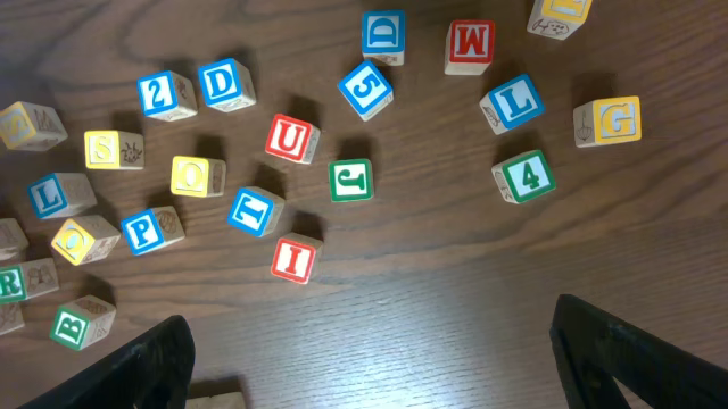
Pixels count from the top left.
If the robot visits the light-wood cube at column 84, row 316 first and then the yellow-faced cube at column 198, row 172, which way does it travel between them, left or right?
Right.
To carry the yellow-faced cube at column 198, row 172 over to the light-wood cube at column 84, row 316, should the arm head toward the right side of the frame?
No.
